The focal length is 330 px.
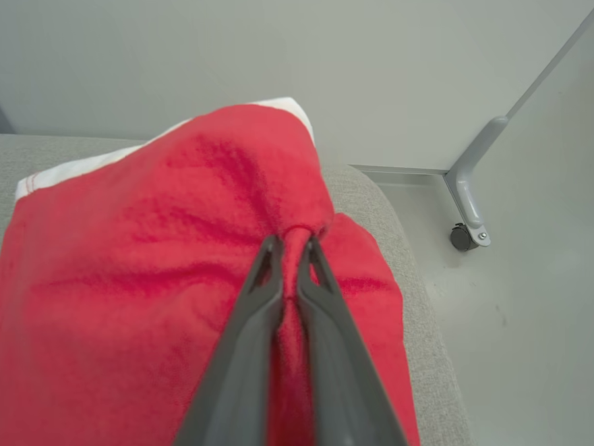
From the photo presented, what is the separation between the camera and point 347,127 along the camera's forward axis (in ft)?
2.219

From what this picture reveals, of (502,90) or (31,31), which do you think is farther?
(502,90)

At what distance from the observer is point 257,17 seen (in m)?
0.471

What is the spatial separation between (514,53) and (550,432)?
0.646m

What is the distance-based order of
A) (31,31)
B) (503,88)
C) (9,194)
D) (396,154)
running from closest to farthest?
(9,194), (31,31), (503,88), (396,154)

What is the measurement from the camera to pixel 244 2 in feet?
1.480

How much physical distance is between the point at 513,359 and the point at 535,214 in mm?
414

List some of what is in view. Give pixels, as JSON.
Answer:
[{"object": "castor leg", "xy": [466, 204]}, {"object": "garment", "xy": [135, 272]}]

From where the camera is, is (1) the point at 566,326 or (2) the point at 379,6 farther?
(1) the point at 566,326

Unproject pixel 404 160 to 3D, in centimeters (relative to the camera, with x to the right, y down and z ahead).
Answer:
(24.9, -14.5, 79.0)

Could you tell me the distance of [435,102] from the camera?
25.89 inches

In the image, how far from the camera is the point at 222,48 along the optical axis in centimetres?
50.0

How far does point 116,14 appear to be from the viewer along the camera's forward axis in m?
0.431

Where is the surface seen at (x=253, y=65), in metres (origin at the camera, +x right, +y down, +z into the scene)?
(-0.071, -0.255, 0.530)

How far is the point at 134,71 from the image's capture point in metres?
0.503

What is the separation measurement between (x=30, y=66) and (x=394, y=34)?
1.846 feet

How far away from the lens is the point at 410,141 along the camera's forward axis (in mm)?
738

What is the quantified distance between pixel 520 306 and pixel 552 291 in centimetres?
10.9
